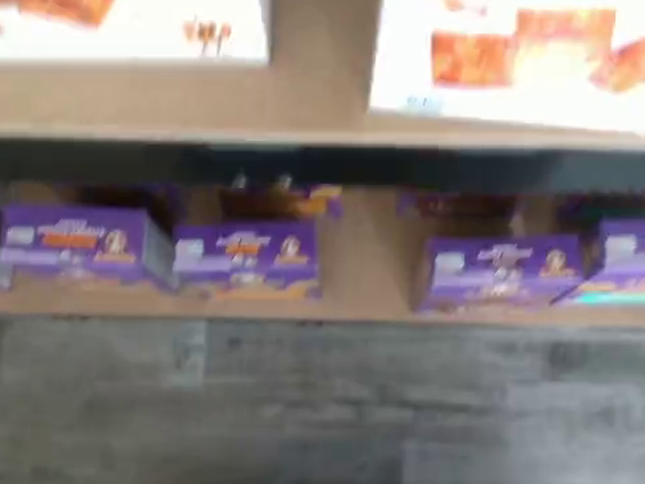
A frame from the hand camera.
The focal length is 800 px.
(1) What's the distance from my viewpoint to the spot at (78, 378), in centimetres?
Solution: 100.8 centimetres
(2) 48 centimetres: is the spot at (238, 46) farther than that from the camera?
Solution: No
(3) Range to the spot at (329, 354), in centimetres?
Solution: 100.4 centimetres
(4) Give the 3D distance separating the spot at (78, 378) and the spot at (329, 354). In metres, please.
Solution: 0.317 metres
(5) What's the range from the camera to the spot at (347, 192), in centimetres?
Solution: 96.7 centimetres
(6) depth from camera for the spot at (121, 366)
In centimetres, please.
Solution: 101.0 centimetres
